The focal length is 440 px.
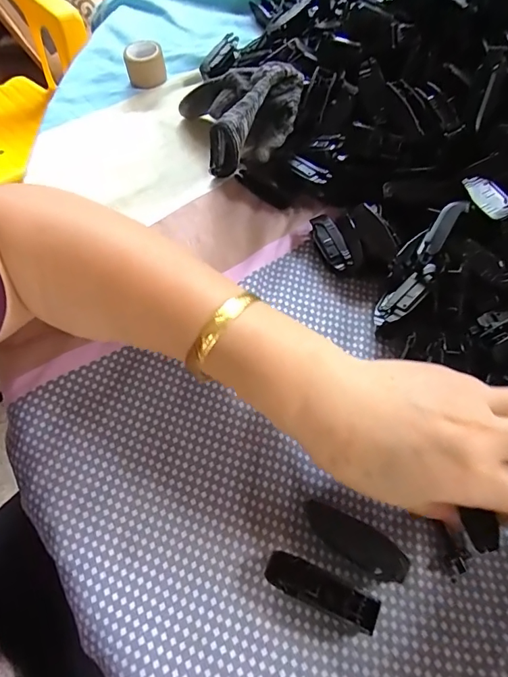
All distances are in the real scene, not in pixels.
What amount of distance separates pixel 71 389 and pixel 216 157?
0.666 feet

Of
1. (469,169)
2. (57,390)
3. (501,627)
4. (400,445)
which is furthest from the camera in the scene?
(469,169)

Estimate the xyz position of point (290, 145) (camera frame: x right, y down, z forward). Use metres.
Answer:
(0.028, -0.147, 0.332)

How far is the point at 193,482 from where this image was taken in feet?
0.795

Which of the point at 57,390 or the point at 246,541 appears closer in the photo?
the point at 246,541

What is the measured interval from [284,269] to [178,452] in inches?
5.73

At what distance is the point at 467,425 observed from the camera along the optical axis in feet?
0.612

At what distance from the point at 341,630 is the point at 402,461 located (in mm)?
95

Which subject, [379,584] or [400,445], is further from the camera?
[379,584]

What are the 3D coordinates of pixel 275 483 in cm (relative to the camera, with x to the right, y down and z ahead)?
(1.2, 7.9, 23.9)

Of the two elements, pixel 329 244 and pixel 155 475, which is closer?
pixel 155 475

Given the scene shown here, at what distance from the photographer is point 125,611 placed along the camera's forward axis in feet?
0.698

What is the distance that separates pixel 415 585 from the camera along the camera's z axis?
22.2 centimetres

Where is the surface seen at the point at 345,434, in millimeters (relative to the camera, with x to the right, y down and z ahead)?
(41, 43, 194)

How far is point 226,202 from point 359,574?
0.263 m

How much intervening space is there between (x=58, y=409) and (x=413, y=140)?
0.977 ft

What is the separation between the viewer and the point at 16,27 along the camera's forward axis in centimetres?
162.8

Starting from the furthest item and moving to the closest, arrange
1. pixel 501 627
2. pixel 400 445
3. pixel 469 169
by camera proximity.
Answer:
pixel 469 169 → pixel 501 627 → pixel 400 445

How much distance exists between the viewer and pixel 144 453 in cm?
24.8

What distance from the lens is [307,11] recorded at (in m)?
0.387

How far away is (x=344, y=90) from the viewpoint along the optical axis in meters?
0.316

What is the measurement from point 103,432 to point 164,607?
9.6 centimetres

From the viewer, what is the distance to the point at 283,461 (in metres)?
0.245
